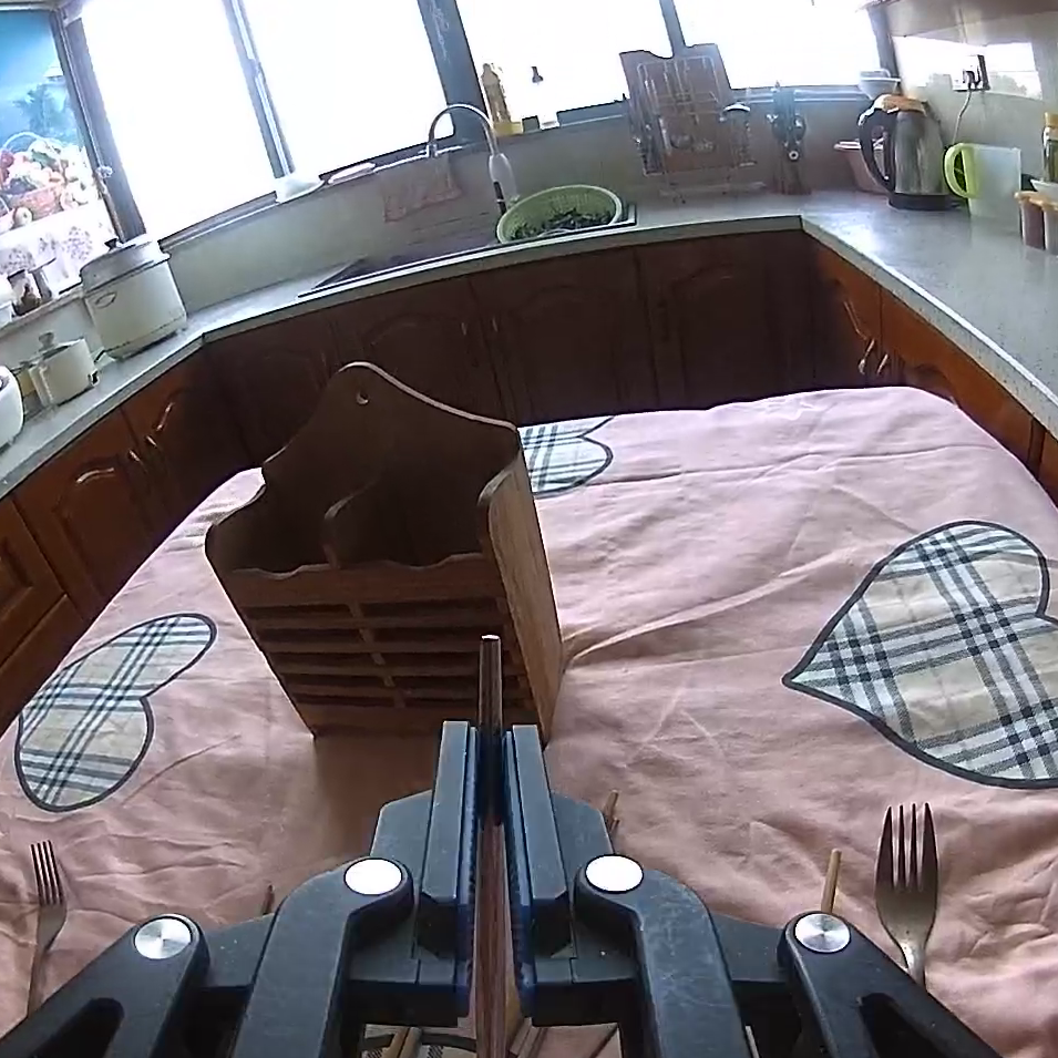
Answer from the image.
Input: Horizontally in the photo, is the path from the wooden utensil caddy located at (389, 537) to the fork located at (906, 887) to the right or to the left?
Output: Right.
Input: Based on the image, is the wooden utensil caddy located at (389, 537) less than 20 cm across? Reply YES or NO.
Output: YES.
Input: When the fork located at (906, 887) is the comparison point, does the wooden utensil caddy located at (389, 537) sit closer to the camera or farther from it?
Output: Farther.
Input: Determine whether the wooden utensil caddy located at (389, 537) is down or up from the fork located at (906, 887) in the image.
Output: Up.
